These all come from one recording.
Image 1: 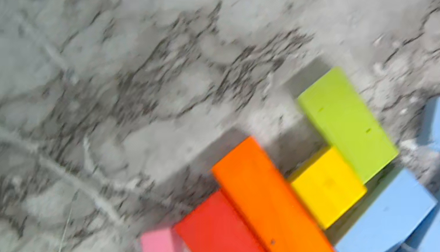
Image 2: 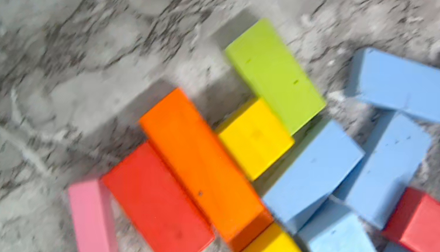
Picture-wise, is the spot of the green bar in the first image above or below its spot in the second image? below
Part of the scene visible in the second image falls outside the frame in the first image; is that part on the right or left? right
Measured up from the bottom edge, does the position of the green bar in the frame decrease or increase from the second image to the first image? decrease
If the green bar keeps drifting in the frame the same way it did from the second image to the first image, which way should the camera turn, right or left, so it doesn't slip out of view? right
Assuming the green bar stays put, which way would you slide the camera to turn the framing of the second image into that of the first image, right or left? left
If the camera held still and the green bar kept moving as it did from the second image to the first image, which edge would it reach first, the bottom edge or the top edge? the bottom edge
